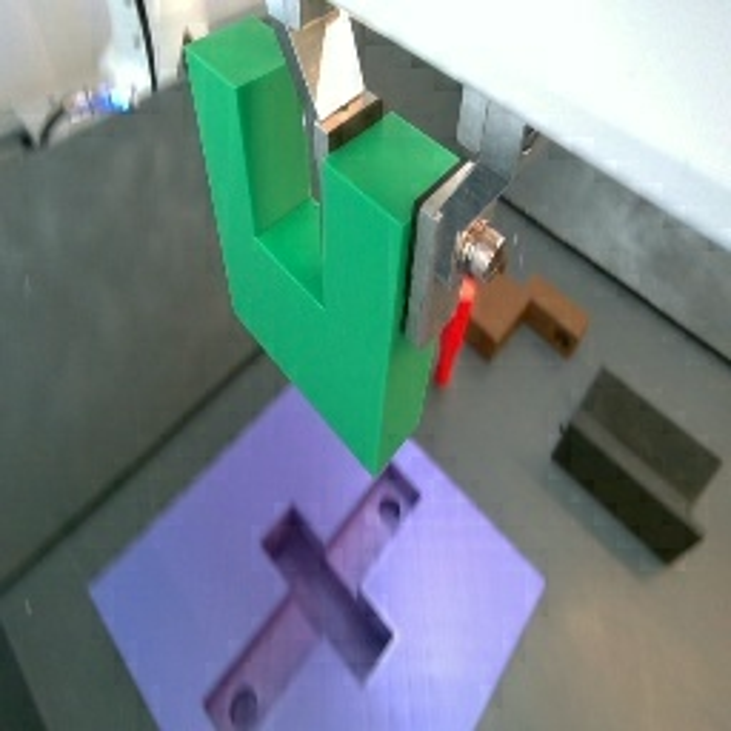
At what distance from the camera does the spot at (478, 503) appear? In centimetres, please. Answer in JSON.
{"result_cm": 40.7}

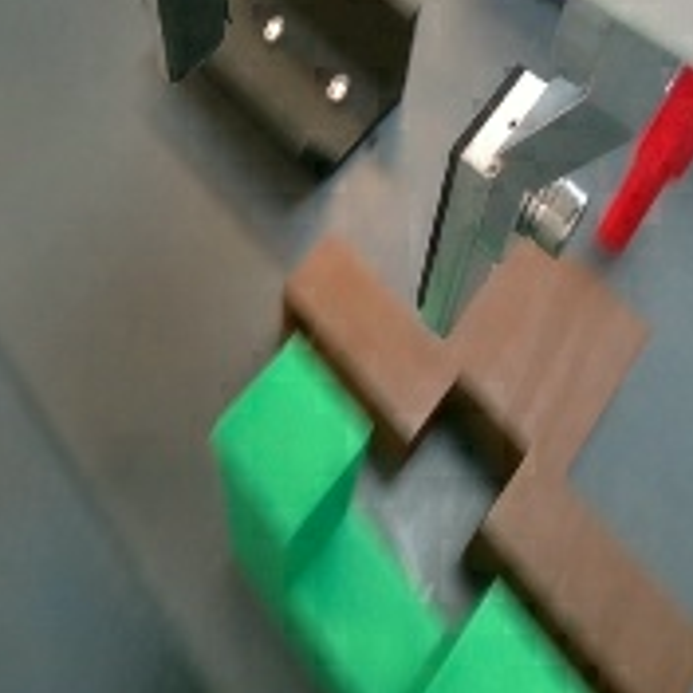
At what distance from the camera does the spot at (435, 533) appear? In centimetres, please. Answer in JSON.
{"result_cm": 26.4}

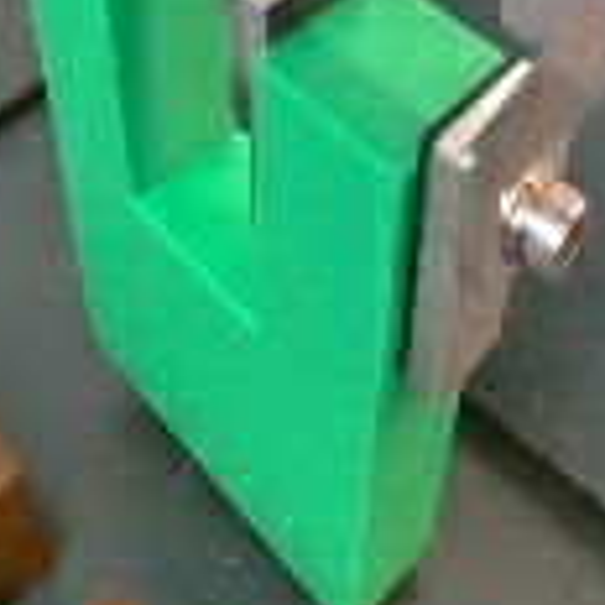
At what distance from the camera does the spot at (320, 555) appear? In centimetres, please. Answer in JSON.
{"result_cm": 18.5}

